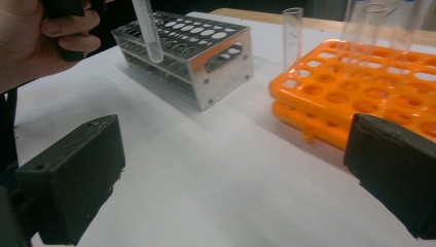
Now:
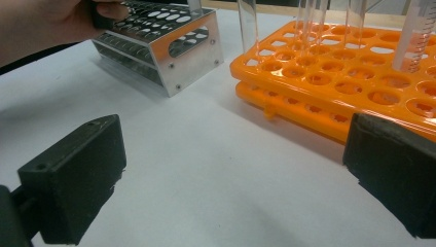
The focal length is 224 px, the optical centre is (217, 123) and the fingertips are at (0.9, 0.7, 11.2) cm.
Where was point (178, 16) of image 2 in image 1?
[213, 32]
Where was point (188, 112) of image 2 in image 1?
[222, 128]
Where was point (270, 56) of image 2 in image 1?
[309, 77]
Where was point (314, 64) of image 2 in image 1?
[355, 88]
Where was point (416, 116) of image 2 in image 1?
out of view
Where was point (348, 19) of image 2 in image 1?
[393, 41]
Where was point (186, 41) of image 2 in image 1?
[220, 56]
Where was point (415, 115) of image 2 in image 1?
out of view
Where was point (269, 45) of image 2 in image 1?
[306, 65]
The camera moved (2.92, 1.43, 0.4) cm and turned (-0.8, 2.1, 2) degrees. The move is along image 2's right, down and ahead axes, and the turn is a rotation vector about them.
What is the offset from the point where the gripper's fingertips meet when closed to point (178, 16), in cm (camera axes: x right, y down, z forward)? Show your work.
Same point in image 1: (213, 32)
Lens distortion: small
Without the rotation = (213, 32) rotated by (0.8, -2.1, -2) degrees = (201, 29)
Shift in x = 201 − 178 = 23 px
Pixels from centre = 201 − 217 = -16 px
Depth = (focal length × move right − pixels from centre × move ahead) / shift = (224 × 2.92 − (-16) × 0.4) / 23 = (654.08 − (-6.4)) / 23 = 660.48 / 23 = 28.7 cm
Right of the camera = (x − centre x) × depth / focal length = (178 − 217) × 28.7 / 224 = -5.0 cm
Down from the camera = (y − centre y) × depth / focal length = (16 − 123) × 28.7 / 224 = -13.7 cm
Offset = (right, down, depth) − fingertips = (-5.0, -13.7, 28.7) − (0.9, 0.7, 11.2) = (-5.9, -14.4, 17.5) cm
Between the fingers? no
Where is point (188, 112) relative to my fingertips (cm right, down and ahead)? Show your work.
Same point in image 1: (222, 128)
Lens distortion: small
Without the rotation = (222, 128) rotated by (0.8, -2.1, -2) degrees = (214, 125)
Shift in x = 214 − 188 = 26 px
Pixels from centre = 214 − 217 = -3 px
Depth = (focal length × move right − pixels from centre × move ahead) / shift = (224 × 2.92 − (-3) × 0.4) / 26 = (654.08 − (-1.2)) / 26 = 655.28 / 26 = 25.2 cm
Right of the camera = (x − centre x) × depth / focal length = (188 − 217) × 25.2 / 224 = -3.3 cm
Down from the camera = (y − centre y) × depth / focal length = (112 − 123) × 25.2 / 224 = -1.2 cm
Offset = (right, down, depth) − fingertips = (-3.3, -1.2, 25.2) − (0.9, 0.7, 11.2) = (-4.2, -1.9, 14.0) cm
Between the fingers? no
